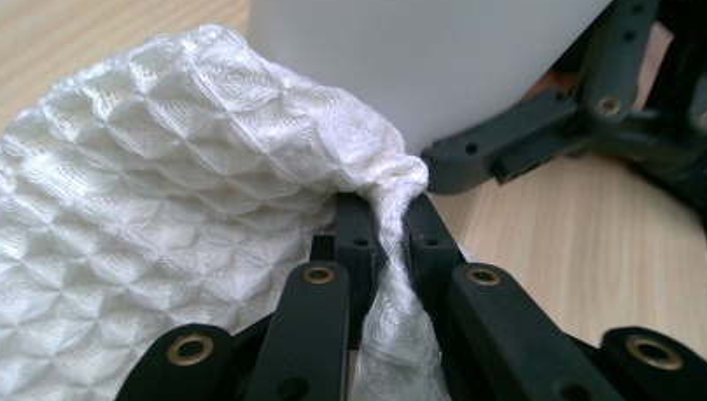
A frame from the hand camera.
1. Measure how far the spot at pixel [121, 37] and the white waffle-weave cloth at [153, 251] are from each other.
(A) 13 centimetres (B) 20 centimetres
(A) 13 centimetres
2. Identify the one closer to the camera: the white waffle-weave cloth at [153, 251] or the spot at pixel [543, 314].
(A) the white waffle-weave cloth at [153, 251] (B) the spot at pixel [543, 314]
(B) the spot at pixel [543, 314]
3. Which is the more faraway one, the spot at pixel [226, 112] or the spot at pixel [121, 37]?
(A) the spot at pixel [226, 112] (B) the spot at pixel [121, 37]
(B) the spot at pixel [121, 37]
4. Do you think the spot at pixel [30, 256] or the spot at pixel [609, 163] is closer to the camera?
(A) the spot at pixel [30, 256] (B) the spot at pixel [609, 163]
(A) the spot at pixel [30, 256]
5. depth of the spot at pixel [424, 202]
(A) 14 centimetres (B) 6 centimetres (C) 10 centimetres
(C) 10 centimetres
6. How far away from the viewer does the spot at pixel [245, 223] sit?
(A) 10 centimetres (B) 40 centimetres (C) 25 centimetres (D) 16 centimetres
(A) 10 centimetres
